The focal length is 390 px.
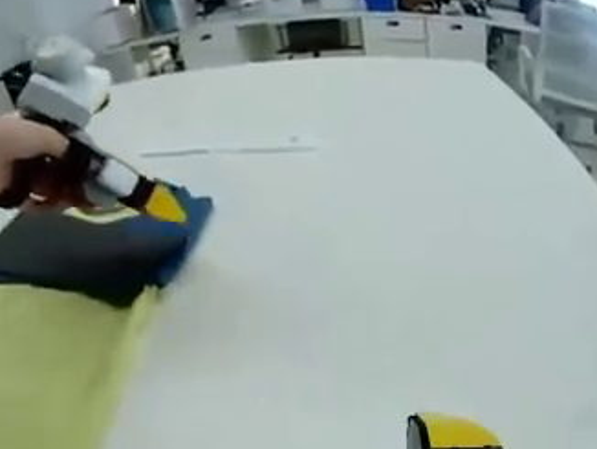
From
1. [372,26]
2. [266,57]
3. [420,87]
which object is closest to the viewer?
[420,87]

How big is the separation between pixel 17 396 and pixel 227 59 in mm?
2415

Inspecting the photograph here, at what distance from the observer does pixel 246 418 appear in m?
0.24

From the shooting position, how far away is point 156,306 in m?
0.33

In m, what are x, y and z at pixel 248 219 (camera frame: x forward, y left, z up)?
(0.430, 0.056, 0.006)

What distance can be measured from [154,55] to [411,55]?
2.67m

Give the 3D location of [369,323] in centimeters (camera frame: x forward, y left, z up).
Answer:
(29.8, -5.8, -7.6)

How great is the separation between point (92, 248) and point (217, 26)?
222.7cm

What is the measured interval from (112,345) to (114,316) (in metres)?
0.04

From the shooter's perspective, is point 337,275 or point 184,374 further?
point 337,275

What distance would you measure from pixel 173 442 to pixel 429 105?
26.66 inches

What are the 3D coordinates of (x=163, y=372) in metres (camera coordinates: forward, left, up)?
(0.267, 0.098, -0.114)

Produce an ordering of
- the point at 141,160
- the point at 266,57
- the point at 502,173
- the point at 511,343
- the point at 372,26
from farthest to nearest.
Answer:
the point at 266,57, the point at 372,26, the point at 141,160, the point at 502,173, the point at 511,343

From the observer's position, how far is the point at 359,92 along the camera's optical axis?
76.4 centimetres

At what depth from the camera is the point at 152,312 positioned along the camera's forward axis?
0.32 meters

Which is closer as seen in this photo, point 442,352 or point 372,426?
point 372,426

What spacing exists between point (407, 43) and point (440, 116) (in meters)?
1.76

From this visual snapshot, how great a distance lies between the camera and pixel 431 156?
516mm

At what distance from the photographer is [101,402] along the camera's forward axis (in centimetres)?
23.9

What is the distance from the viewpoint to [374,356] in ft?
0.89

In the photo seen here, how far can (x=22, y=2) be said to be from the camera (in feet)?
6.79

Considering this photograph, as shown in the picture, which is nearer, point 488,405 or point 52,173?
point 488,405

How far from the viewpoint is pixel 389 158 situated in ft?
1.70
